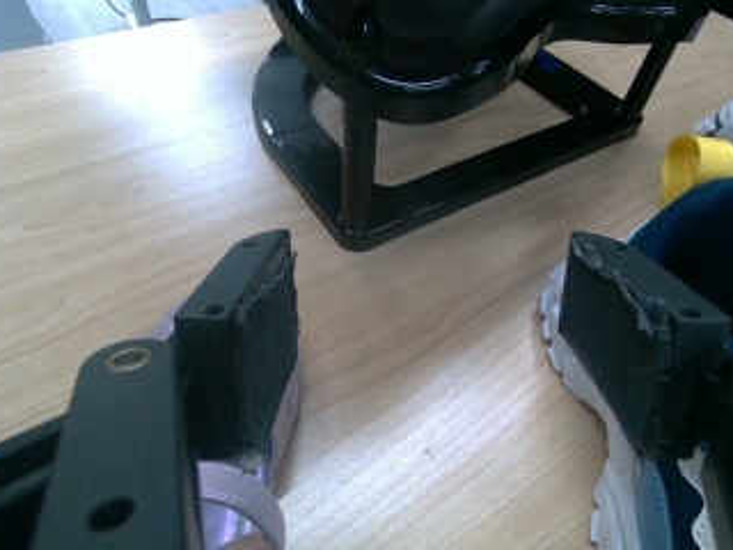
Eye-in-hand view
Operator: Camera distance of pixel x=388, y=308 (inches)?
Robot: 10.3 inches
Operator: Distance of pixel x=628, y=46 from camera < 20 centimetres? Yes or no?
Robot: no
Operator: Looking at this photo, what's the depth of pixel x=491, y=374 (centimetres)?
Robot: 23.9 centimetres
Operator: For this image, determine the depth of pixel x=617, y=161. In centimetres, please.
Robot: 35.3 centimetres
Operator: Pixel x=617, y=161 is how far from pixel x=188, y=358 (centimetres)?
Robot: 36.0 centimetres
